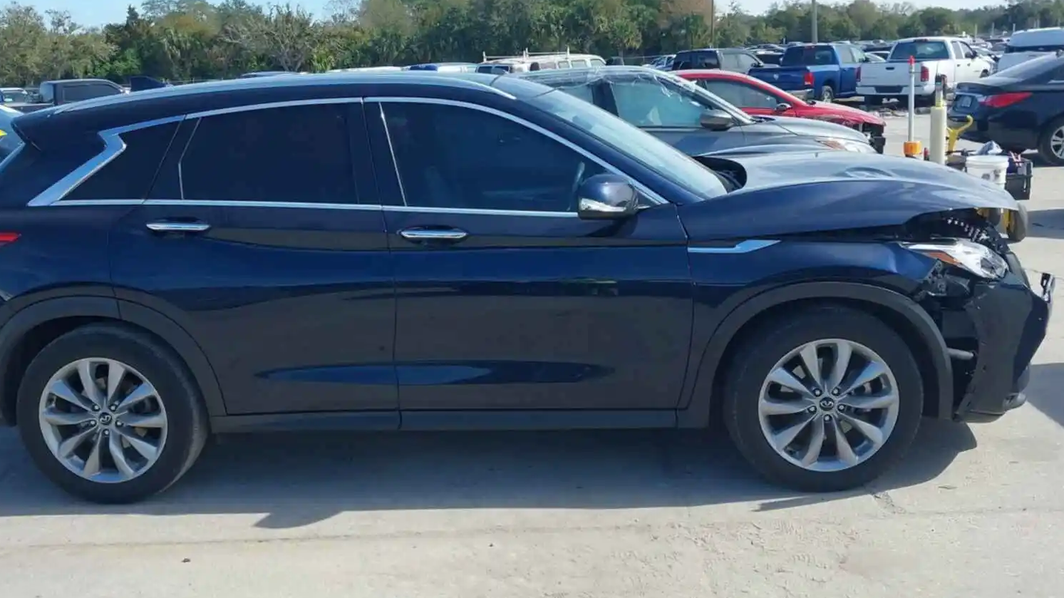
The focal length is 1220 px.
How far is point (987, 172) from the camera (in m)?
10.89
